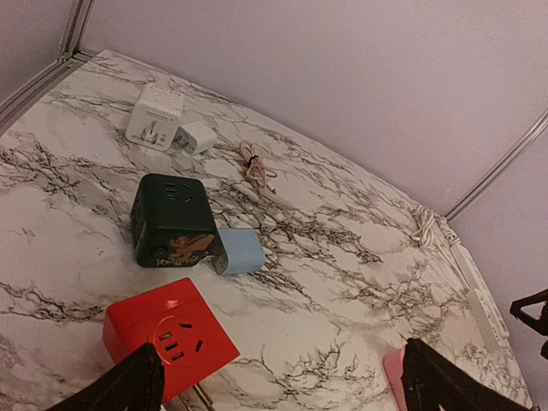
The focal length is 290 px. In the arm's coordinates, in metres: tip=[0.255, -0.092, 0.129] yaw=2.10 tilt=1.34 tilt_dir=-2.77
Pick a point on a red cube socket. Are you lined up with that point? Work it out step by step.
Red cube socket: at (169, 317)
Going straight down, the gripper lands at: (183, 404)
Error right in the image: about -0.030 m
Error up in the image: about 0.037 m
Image right, in the arm's axes = (cos(yaw), sin(yaw)) = (cos(2.10), sin(2.10)) = (-0.505, 0.863)
Image up, in the arm's axes = (-sin(yaw), cos(yaw)) = (-0.863, -0.505)
Move = error right * image right + error up * image up = -0.030 * (-0.505, 0.863) + 0.037 * (-0.863, -0.505) = (-0.017, -0.045) m
New position = tip + move = (0.255, -0.092) + (-0.017, -0.045) = (0.238, -0.137) m
Length of the move = sqrt((-0.017)^2 + (-0.045)^2) = 0.048 m
Lined up (within 0.02 m)? 0.048 >= 0.02, so no
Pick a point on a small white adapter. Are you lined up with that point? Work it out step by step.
Small white adapter: at (157, 113)
Going straight down, the gripper lands at: (183, 404)
Error right in the image: about -0.111 m
Error up in the image: about 0.252 m
Image right, in the arm's axes = (cos(yaw), sin(yaw)) = (cos(2.10), sin(2.10)) = (-0.505, 0.863)
Image up, in the arm's axes = (-sin(yaw), cos(yaw)) = (-0.863, -0.505)
Move = error right * image right + error up * image up = -0.111 * (-0.505, 0.863) + 0.252 * (-0.863, -0.505) = (-0.161, -0.223) m
New position = tip + move = (0.255, -0.092) + (-0.161, -0.223) = (0.094, -0.315) m
Length of the move = sqrt((-0.161)^2 + (-0.223)^2) = 0.275 m
Lined up (within 0.02 m)? 0.275 >= 0.02, so no
